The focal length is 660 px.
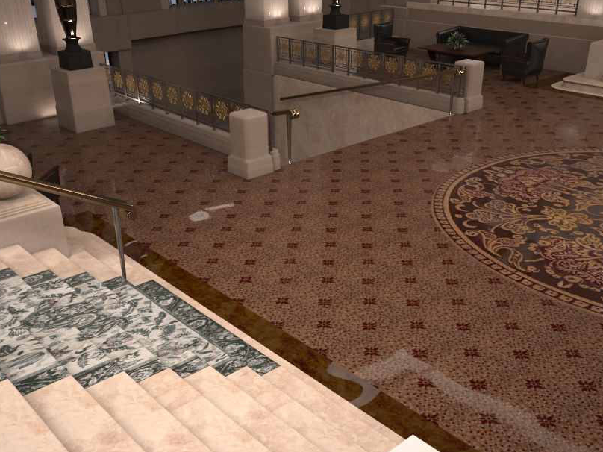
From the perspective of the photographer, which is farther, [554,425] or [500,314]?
[500,314]

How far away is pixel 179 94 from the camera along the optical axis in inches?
412

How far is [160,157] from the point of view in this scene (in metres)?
9.72

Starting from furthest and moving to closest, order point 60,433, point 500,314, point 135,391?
point 500,314 → point 135,391 → point 60,433

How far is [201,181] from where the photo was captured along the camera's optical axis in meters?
8.75

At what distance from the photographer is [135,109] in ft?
37.8

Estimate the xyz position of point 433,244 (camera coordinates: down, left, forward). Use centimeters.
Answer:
(20, -138, 694)

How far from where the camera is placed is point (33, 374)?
140 inches

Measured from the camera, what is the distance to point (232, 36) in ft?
74.9

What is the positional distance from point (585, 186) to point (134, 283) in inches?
229

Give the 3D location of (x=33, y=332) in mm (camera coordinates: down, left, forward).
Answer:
(685, 1732, 4169)

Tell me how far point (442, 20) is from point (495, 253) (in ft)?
38.0

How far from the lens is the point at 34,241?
579 cm

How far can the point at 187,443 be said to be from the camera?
3.23m

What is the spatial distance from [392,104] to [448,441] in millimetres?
9267

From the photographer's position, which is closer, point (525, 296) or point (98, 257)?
point (525, 296)

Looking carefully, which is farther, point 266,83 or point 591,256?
point 266,83

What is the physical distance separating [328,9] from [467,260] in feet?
49.7

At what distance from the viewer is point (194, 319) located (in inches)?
210

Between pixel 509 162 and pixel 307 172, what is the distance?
9.30ft

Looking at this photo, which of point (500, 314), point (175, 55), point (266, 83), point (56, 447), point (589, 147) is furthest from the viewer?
point (175, 55)

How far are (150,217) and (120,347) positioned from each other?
11.8ft

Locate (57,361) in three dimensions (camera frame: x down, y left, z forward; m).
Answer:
(0.77, 1.39, 3.67)
